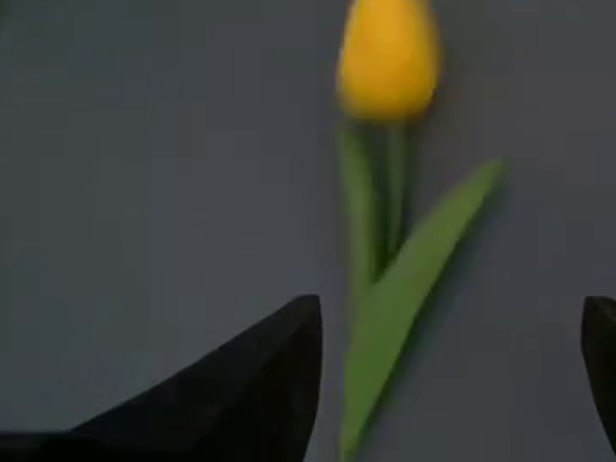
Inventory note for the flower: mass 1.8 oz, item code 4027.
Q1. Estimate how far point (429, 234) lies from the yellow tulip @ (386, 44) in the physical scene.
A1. 6 cm

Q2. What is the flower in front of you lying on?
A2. The flower is lying on a dark grey surface.

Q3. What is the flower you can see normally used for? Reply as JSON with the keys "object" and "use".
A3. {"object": "flower", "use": "decoration"}

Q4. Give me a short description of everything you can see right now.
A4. A single yellow tulip with a green stem and long green leaves lies on a plain dark grey surface. My black gripper fingers show at the bottom left and the right edge of the view. The picture is dim and a bit blurry.

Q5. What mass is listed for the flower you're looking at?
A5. 1.8 oz

